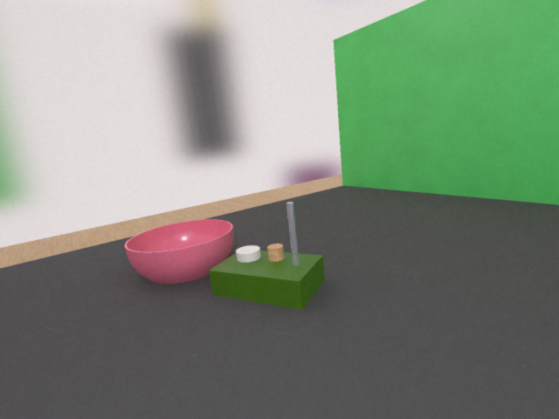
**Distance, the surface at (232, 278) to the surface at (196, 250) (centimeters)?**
7

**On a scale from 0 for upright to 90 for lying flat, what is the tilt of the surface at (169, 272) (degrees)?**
24

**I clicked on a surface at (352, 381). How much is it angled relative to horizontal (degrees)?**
0

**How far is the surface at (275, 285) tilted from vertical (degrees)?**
0

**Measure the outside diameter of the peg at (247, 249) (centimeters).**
3

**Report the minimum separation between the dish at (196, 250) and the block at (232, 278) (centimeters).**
2

